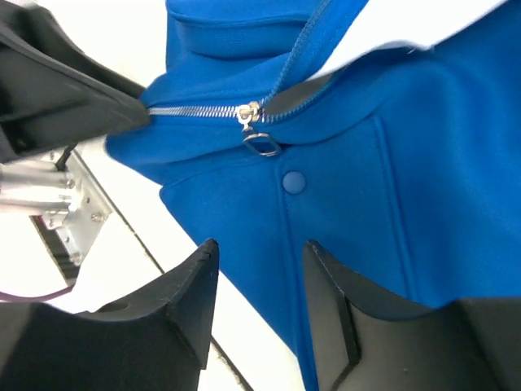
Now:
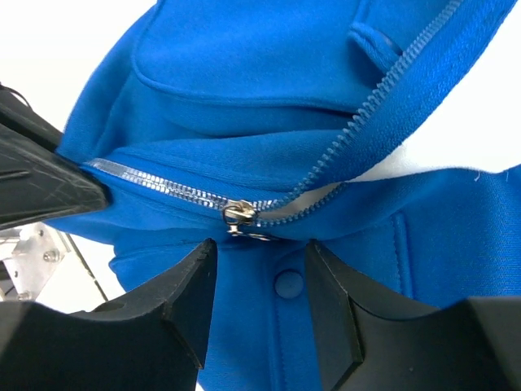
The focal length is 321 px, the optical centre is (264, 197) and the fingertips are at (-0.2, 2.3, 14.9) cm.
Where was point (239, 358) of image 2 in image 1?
[261, 250]
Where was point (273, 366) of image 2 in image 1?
[288, 257]
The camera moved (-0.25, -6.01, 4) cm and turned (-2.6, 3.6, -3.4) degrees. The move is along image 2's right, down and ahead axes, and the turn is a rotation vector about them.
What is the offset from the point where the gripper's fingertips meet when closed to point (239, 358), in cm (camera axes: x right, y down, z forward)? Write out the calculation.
Same point in image 1: (261, 250)
Lens distortion: small
Without the rotation = (261, 250) rotated by (2.6, -3.6, 3.4) degrees = (238, 234)
Parallax in y = 234 - 358 = -124 px
Pixels from centre = 234 - 197 = 37 px
Depth = (focal length * move down - pixels from centre * move ahead) / parallax = (321 * (-6.01) - 37 * 4) / (-124) = (-1929.21 - 148) / (-124) = -2077.21 / (-124) = 16.8 cm
Right of the camera = (x - centre x) * depth / focal length = (239 - 264) * 16.8 / 321 = -1.3 cm
Down from the camera = (y - centre y) * depth / focal length = (358 - 197) * 16.8 / 321 = 8.4 cm
From the fingertips = (right, down, depth) - fingertips = (-1.3, 8.4, 16.8) - (-0.2, 2.3, 14.9) = (-1.1, 6.1, 1.9) cm
Between the fingers? no
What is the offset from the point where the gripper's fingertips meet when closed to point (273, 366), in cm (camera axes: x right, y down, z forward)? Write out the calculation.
Same point in image 1: (288, 257)
Lens distortion: small
Without the rotation = (288, 257) rotated by (2.6, -3.6, 3.4) degrees = (265, 243)
Parallax in y = 243 - 366 = -123 px
Pixels from centre = 243 - 197 = 46 px
Depth = (focal length * move down - pixels from centre * move ahead) / parallax = (321 * (-6.01) - 46 * 4) / (-123) = (-1929.21 - 184) / (-123) = -2113.21 / (-123) = 17.2 cm
Right of the camera = (x - centre x) * depth / focal length = (273 - 264) * 17.2 / 321 = 0.5 cm
Down from the camera = (y - centre y) * depth / focal length = (366 - 197) * 17.2 / 321 = 9.1 cm
From the fingertips = (right, down, depth) - fingertips = (0.5, 9.1, 17.2) - (-0.2, 2.3, 14.9) = (0.7, 6.8, 2.3) cm
Between the fingers? no
